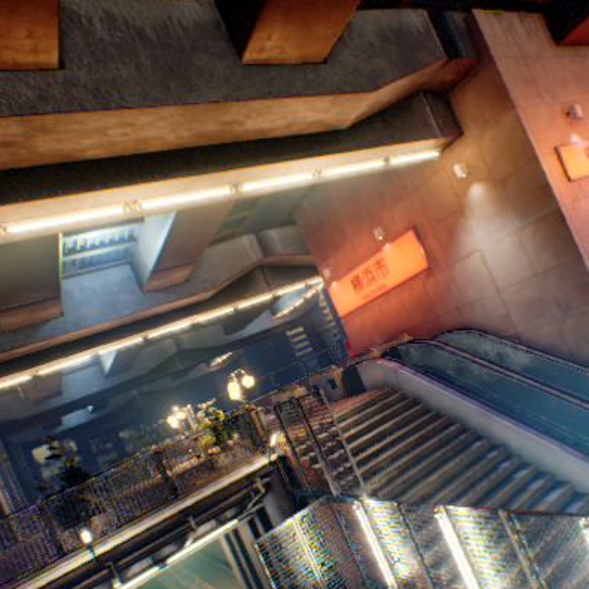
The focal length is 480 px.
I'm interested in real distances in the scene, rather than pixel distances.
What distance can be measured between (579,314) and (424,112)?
7496 mm

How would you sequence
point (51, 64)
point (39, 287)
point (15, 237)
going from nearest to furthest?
point (51, 64), point (15, 237), point (39, 287)

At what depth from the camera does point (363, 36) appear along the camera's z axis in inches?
479

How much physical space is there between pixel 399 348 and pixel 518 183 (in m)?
6.45

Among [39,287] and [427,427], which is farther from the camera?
[39,287]

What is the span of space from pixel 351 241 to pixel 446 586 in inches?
594

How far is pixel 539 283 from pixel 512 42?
7091mm

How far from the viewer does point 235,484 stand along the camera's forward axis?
470 inches

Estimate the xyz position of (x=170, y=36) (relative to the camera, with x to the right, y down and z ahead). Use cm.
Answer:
(-222, -468, 974)

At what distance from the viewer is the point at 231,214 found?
73.5 feet

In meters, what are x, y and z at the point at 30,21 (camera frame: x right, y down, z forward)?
(-3.68, -3.79, 7.69)

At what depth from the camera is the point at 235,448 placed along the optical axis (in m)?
12.0

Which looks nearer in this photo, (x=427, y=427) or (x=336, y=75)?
(x=336, y=75)

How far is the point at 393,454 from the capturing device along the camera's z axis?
11349 millimetres

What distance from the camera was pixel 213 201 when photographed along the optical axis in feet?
40.0

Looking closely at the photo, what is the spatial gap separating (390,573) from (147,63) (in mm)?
10729

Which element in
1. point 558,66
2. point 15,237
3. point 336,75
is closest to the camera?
point 15,237

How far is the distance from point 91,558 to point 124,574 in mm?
2178

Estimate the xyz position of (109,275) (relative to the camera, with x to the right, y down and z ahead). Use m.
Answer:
(-7.94, -0.65, 21.88)

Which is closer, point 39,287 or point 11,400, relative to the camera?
point 39,287

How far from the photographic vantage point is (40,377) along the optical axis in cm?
3017

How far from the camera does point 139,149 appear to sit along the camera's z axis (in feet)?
33.1

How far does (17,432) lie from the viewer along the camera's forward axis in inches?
1513
